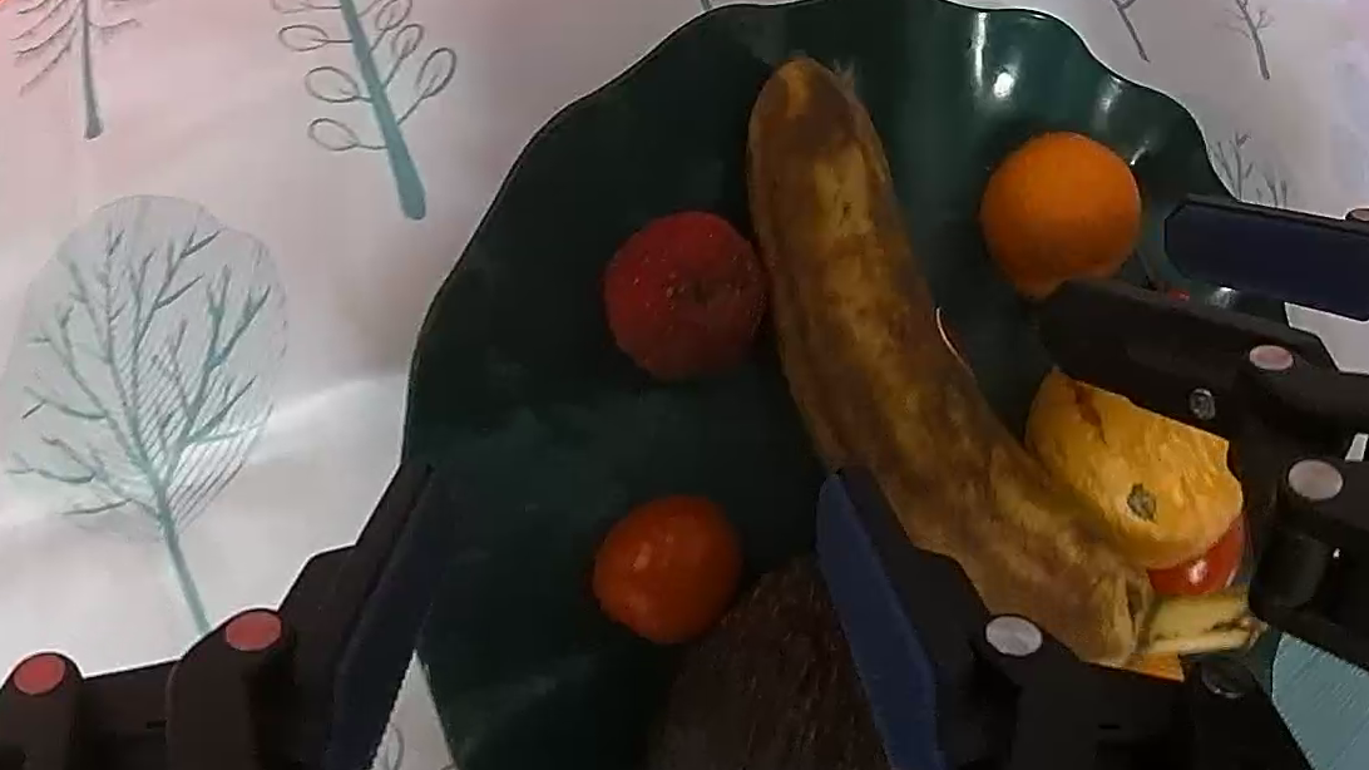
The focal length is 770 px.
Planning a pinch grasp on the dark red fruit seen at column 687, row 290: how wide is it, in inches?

1.3 inches

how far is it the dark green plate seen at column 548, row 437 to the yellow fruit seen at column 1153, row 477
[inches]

4.9 inches

